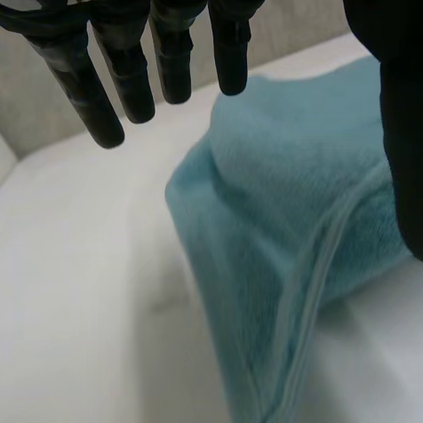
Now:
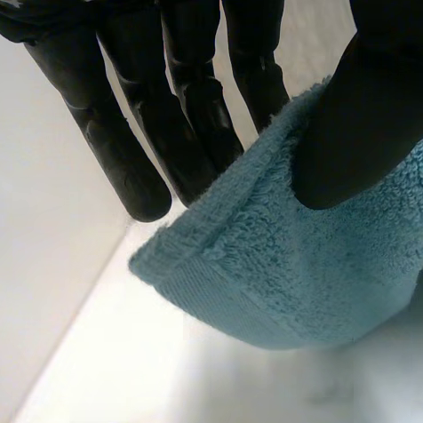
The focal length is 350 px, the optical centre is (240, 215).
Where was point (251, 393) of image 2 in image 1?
[106, 307]
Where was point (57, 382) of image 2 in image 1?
out of view
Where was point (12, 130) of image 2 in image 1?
out of view
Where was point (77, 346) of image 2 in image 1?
out of view
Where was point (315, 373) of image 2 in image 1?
[161, 286]
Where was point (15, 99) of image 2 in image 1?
out of view
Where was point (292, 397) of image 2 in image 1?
[139, 306]
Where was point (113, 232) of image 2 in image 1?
out of view
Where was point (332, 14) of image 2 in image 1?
out of view
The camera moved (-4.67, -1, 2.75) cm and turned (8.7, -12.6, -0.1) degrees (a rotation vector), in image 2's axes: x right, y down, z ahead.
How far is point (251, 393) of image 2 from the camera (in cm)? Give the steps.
Same point in image 1: (106, 307)
Lens distortion: small
With the camera's turn undone = (106, 307) rotated by (-8.7, 12.6, 0.1) degrees = (184, 359)
Parallax in x = 184 - 251 = -67 px
Pixels from centre = 184 - 240 = -56 px
Depth = (focal length * move right - pixels from centre * move ahead) / parallax = (350 * (-4.67) - (-56) * 2.75) / (-67) = (-1634.5 - (-154)) / (-67) = -1480.5 / (-67) = 22.1 cm
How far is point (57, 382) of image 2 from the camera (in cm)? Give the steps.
Same point in image 1: out of view, so can't triangulate
Depth ≈ 32.2 cm
